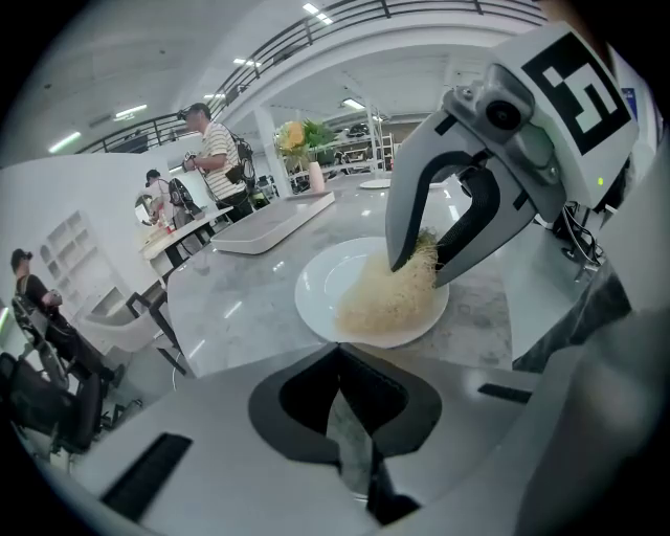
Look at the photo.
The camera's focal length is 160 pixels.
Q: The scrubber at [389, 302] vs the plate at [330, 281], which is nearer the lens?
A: Pretty sure it's the scrubber.
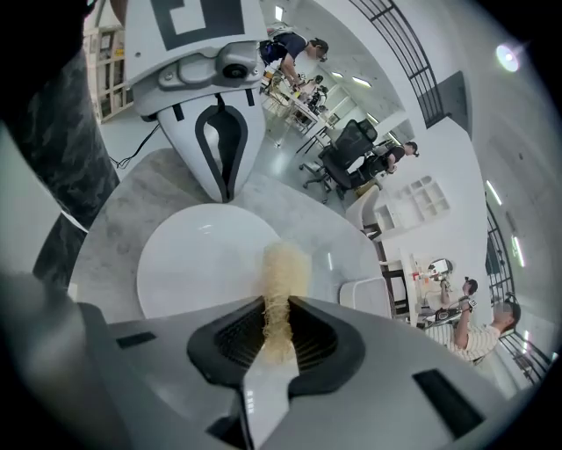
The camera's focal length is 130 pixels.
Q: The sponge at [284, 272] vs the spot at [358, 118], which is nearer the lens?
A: Pretty sure it's the sponge at [284, 272].
